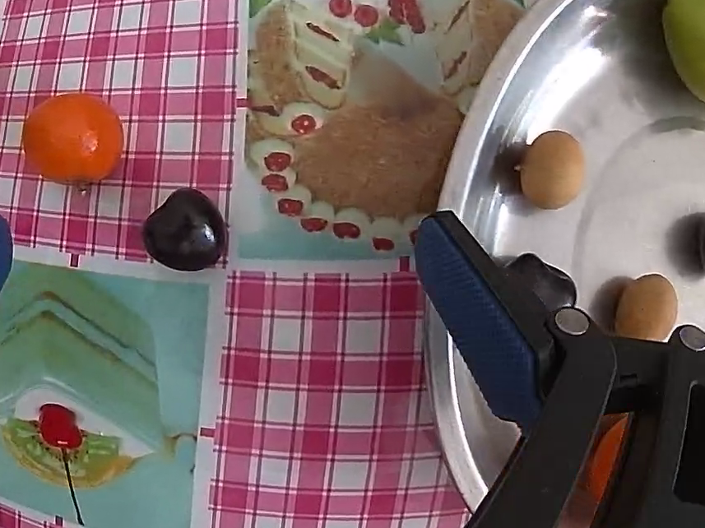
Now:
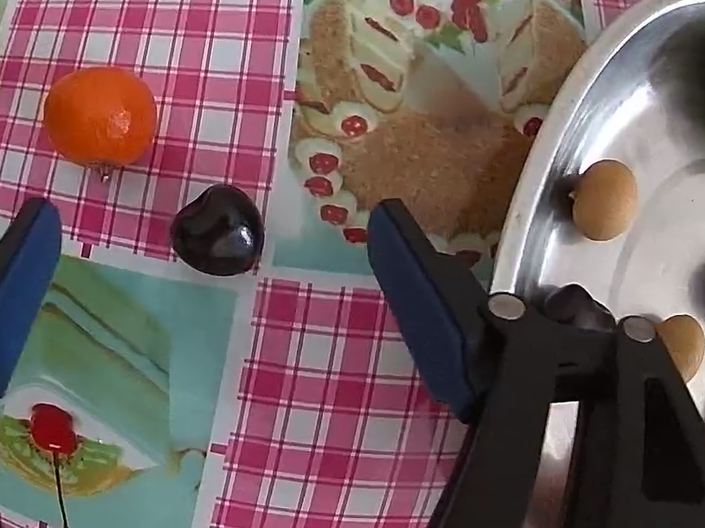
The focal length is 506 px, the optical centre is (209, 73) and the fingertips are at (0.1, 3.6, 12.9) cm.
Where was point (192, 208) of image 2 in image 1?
[158, 213]
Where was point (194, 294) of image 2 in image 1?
[170, 290]
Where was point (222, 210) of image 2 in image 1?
[184, 212]
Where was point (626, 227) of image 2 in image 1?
[578, 193]
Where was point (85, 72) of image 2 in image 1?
[57, 100]
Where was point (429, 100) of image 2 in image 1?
[372, 93]
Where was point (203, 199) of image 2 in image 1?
[167, 204]
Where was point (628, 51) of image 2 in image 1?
[562, 22]
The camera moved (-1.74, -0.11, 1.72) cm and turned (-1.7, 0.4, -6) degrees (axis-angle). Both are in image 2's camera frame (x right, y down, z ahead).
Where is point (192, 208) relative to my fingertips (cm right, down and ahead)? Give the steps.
In image 1: (158, 213)
Lens distortion: small
With the camera's turn undone = (158, 213) rotated by (1.7, -0.4, 6) degrees = (141, 191)
Parallax in x = 141 − 192 = -51 px
Pixels from centre = 141 − 209 = -68 px
Depth = (focal length × move right − pixels from centre × move ahead) / parallax = (506 × (-1.74) − (-68) × 1.72) / (-51) = (-880.44 − (-116.96)) / (-51) = -763.48 / (-51) = 15.0 cm
Right of the camera = (x − centre x) × depth / focal length = (192 − 209) × 15.0 / 506 = -0.5 cm
Down from the camera = (y − centre y) × depth / focal length = (208 − 73) × 15.0 / 506 = 4.0 cm
Offset = (right, down, depth) − fingertips = (-0.5, 4.0, 15.0) − (0.1, 3.6, 12.9) = (-0.6, 0.4, 2.1) cm
Between the fingers? no
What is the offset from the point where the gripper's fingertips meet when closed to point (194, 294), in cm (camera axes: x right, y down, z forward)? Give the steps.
In image 1: (170, 290)
Lens distortion: large, but it has little effect on this depth
With the camera's turn undone = (170, 290) rotated by (1.7, -0.4, 6) degrees = (145, 267)
Parallax in x = 145 − 194 = -49 px
Pixels from centre = 145 − 209 = -64 px
Depth = (focal length × move right − pixels from centre × move ahead) / parallax = (506 × (-1.74) − (-64) × 1.72) / (-49) = (-880.44 − (-110.08)) / (-49) = -770.36 / (-49) = 15.7 cm
Right of the camera ≈ -0.5 cm
Down from the camera ≈ 7.3 cm
Offset = (right, down, depth) − fingertips = (-0.5, 7.3, 15.7) − (0.1, 3.6, 12.9) = (-0.6, 3.7, 2.8) cm
Between the fingers? no
